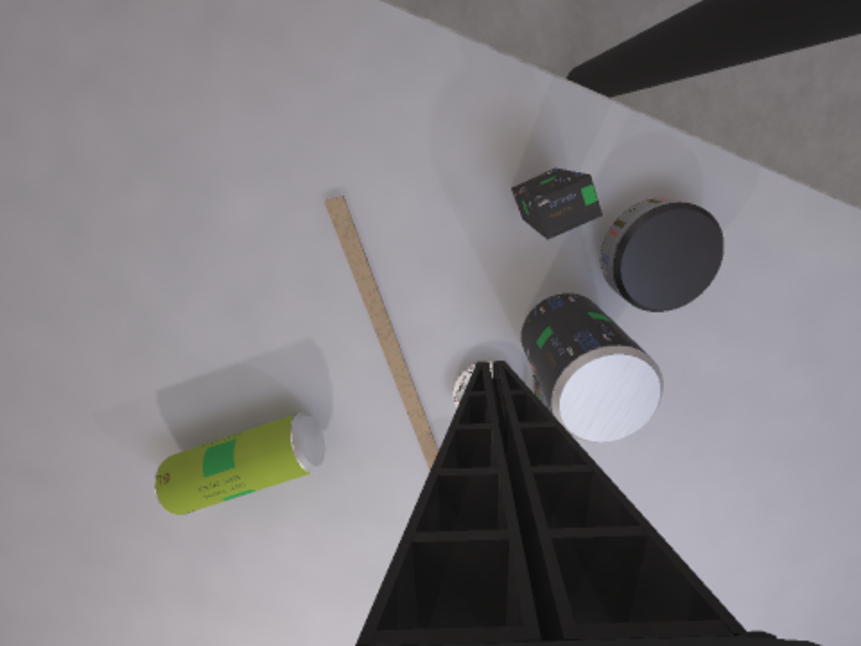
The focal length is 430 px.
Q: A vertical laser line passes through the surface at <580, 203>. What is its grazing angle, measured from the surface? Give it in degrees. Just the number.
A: 90
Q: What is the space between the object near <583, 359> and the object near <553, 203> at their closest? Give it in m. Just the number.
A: 0.07
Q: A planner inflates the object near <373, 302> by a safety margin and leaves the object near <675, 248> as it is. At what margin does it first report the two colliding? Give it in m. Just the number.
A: 0.18
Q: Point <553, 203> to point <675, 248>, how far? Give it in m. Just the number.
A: 0.12
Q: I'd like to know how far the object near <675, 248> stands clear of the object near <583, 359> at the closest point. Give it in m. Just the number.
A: 0.02
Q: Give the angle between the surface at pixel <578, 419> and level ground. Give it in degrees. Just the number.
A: 0
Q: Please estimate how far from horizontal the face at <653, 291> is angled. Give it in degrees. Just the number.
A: 0
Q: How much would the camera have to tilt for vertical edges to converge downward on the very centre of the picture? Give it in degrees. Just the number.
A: 23
